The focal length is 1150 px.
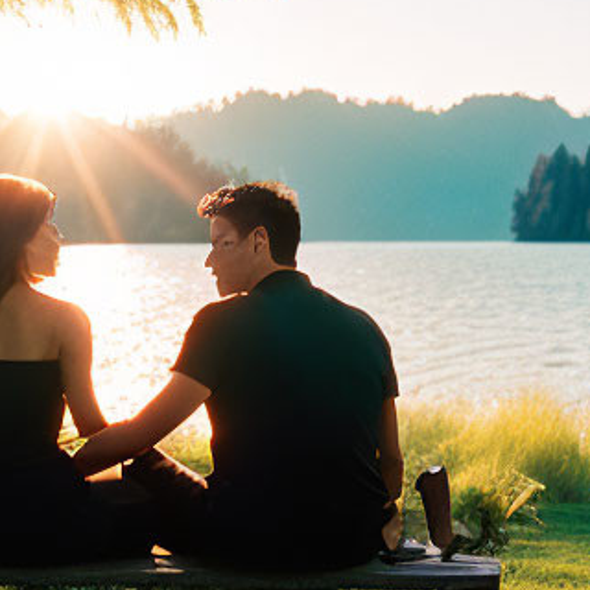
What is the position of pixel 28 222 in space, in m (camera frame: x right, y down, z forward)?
(-0.98, -0.27, 4.16)

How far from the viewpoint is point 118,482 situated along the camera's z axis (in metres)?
4.58

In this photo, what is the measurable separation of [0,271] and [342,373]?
4.32 ft

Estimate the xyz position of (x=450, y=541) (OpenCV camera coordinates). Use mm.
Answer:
(621, 988, 4805)

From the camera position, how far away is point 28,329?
13.8ft

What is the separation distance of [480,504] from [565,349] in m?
28.2

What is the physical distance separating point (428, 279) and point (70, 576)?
223 ft

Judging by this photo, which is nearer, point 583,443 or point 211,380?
point 211,380

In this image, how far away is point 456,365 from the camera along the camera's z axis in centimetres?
2939

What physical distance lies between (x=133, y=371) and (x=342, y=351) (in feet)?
73.6

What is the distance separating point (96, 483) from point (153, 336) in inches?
1219

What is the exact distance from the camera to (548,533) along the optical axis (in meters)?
8.74

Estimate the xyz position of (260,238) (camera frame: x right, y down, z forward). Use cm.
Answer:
(-13, -22, 438)

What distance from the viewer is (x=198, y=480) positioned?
15.0ft

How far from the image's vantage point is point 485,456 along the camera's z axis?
11929mm

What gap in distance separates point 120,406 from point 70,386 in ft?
56.2

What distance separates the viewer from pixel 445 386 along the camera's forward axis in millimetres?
25651

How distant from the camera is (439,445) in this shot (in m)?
12.5

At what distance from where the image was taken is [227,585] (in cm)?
438
